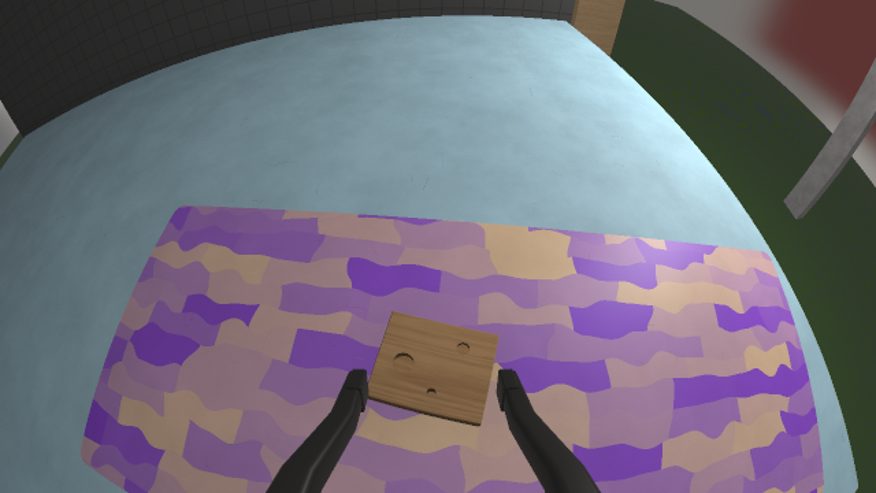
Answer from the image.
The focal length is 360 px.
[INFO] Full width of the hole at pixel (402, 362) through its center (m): 0.012 meters
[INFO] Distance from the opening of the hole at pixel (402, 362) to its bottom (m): 0.006 meters
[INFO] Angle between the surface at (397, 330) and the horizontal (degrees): 0°
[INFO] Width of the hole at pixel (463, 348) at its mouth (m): 0.007 meters
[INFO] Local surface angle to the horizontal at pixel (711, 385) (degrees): 0°
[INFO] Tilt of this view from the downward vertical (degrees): 36°
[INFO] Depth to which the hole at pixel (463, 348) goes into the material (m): 0.003 meters
